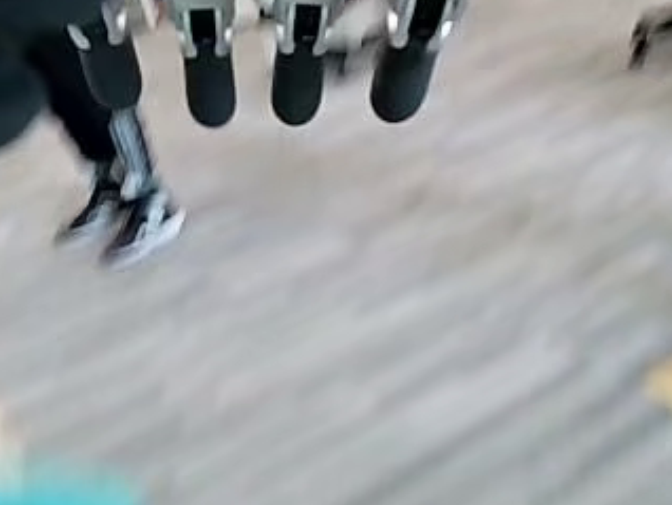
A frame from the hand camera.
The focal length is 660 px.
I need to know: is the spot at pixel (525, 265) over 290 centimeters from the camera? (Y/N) N.
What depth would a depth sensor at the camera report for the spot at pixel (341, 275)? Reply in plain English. 137.9 centimeters, roughly.
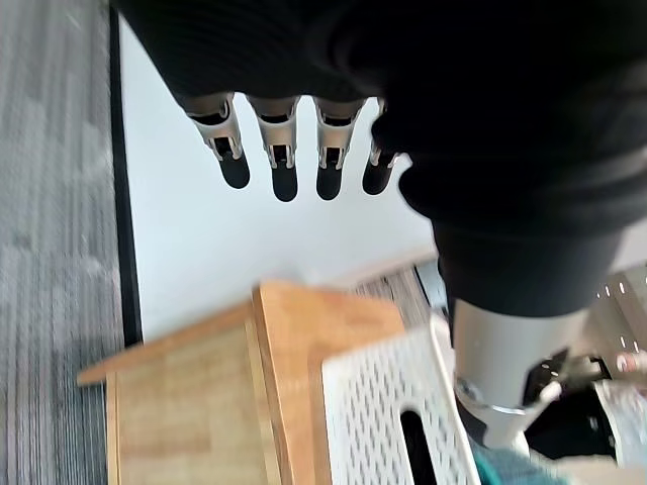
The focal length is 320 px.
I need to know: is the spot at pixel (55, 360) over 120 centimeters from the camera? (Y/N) N.
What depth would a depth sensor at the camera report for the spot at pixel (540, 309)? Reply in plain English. 6.5 centimeters, roughly.
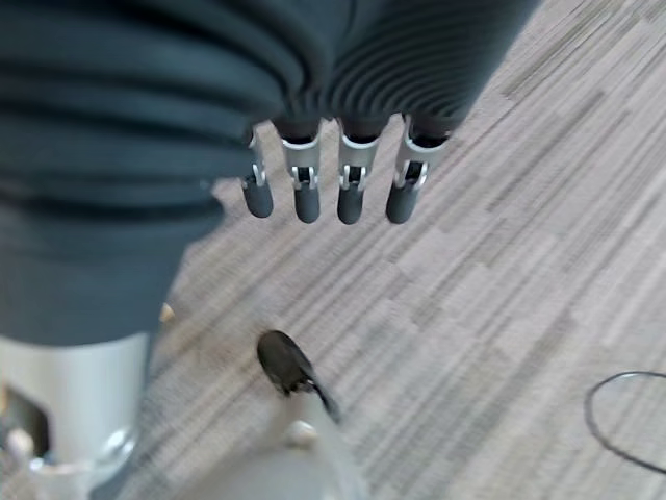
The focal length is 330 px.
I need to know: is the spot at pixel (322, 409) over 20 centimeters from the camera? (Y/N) Y.
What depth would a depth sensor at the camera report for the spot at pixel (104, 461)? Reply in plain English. 8.5 centimeters, roughly.
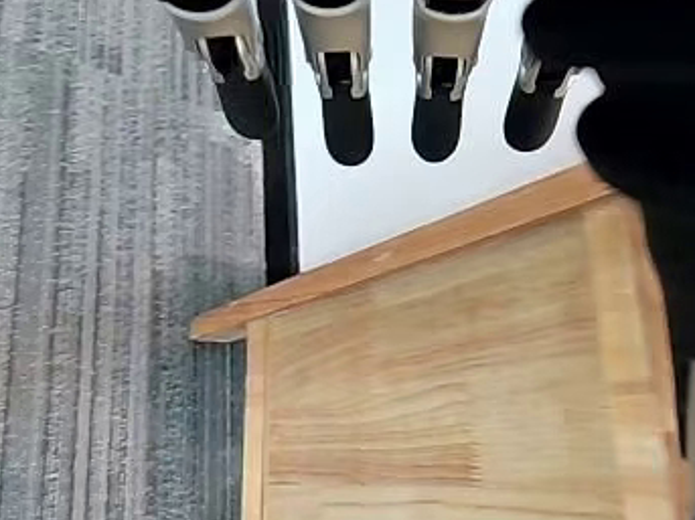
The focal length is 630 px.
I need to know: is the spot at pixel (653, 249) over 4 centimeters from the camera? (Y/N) Y.
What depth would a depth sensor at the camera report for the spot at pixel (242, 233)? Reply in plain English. 72.1 centimeters, roughly.
